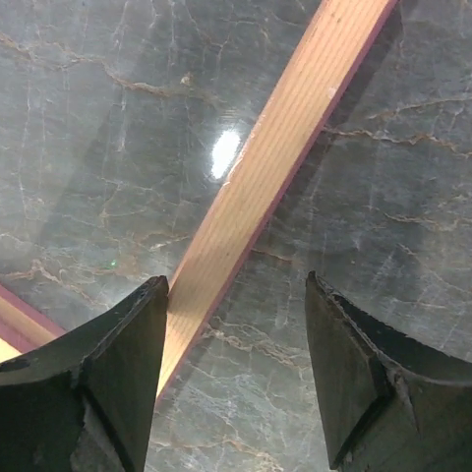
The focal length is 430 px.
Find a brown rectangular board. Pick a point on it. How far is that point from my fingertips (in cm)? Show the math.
Where the fingertips would meet: at (236, 285), depth ≈ 15.0 cm
Brown rectangular board: at (348, 20), depth ≈ 13.0 cm
Ahead = object depth − fingertip depth = 13.0 − 15.0 = -2.0 cm
Right of the fingertips ≈ 3.5 cm
Down from the fingertips ≈ -8.4 cm
Straight-line distance = √(ahead² + right² + down²) = √((-2.0)² + 3.5² + (-8.4)²) = 9.3 cm
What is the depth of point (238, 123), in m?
0.152
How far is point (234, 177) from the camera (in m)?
0.145
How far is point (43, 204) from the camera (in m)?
0.180
